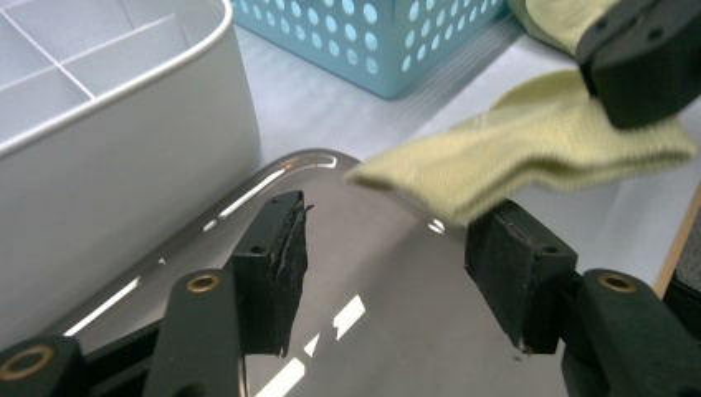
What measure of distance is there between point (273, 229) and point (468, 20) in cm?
22.5

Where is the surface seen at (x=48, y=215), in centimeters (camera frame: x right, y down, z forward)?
(-9.6, 0.5, 11.3)

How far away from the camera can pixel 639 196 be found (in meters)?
0.176

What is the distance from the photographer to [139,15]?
221 mm

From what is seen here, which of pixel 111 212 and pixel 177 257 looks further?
pixel 177 257

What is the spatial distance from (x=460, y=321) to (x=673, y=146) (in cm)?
9.1

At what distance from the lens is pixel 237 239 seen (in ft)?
0.543

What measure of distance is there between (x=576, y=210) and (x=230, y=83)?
0.168m

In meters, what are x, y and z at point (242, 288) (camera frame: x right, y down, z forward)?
(-0.022, 0.018, 0.073)

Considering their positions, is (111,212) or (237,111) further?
(237,111)

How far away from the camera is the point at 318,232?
0.167 meters

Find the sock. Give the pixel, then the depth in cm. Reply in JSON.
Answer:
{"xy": [529, 156], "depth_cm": 8.9}

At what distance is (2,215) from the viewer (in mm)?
103

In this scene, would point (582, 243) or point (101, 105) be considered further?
point (582, 243)

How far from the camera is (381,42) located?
0.192 metres

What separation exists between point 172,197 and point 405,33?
0.141 m

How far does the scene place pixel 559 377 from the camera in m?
0.128

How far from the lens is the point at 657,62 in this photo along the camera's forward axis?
7.4 cm
